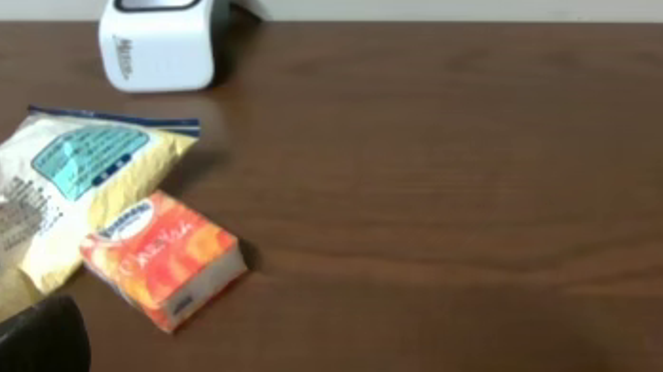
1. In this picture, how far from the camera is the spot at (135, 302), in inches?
Around 12.5 inches.
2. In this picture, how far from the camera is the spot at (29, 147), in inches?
Around 14.5 inches.
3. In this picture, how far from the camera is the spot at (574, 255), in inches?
Around 13.0 inches.
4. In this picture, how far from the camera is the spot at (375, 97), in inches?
Around 19.2 inches.
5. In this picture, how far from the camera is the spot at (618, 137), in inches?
Around 16.3 inches.
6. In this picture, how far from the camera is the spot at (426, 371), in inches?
Around 11.3 inches.
